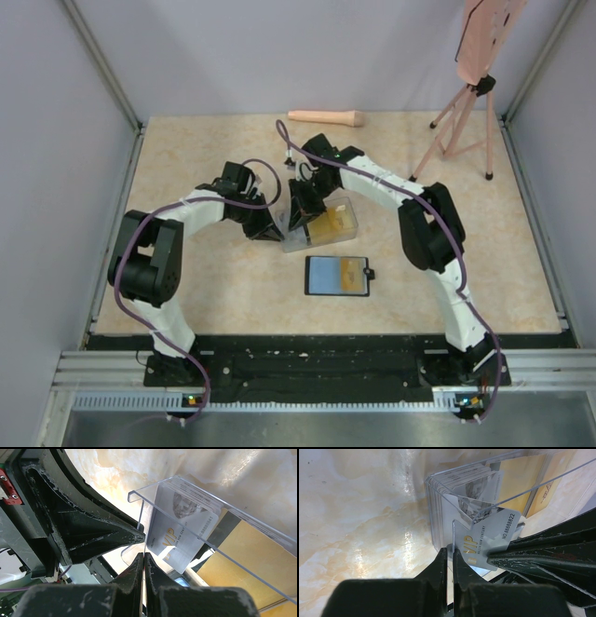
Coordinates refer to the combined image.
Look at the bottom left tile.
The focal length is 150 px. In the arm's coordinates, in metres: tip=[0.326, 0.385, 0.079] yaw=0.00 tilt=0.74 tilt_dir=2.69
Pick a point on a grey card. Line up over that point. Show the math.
Grey card: pixel (182, 538)
Spot straight below the gripper: (161, 542)
Offset right in the picture ≈ 0.025 m
Offset up in the picture ≈ 0.016 m
Picture right, in the arm's axes = (cos(yaw), sin(yaw)) = (cos(0.00), sin(0.00)) = (1.000, 0.000)
Picture up, in the arm's axes = (-sin(yaw), cos(yaw)) = (0.000, 1.000)
Move = offset right * picture right + offset up * picture up = 0.025 * (1.000, 0.000) + 0.016 * (0.000, 1.000) = (0.025, 0.016) m
Target = tip + move = (0.326, 0.385) + (0.025, 0.016) = (0.351, 0.401) m
Length of the move = sqrt(0.025^2 + 0.016^2) = 0.030 m
Lined up to begin with (within 0.02 m)? 0.030 >= 0.02, so no
